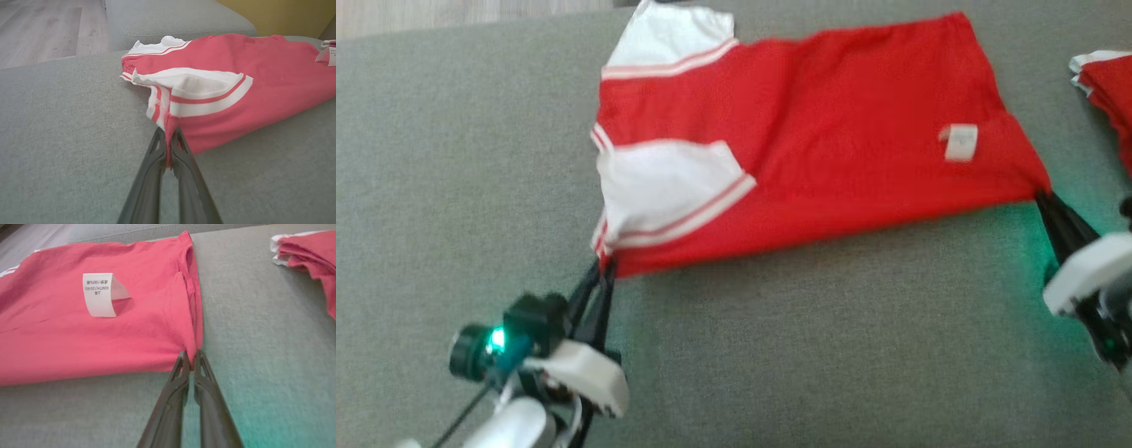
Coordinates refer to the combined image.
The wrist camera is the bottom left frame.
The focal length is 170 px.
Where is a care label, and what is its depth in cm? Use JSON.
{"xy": [101, 294], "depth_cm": 13.0}
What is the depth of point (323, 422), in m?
0.101
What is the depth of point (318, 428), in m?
0.099
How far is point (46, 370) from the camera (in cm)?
12.1
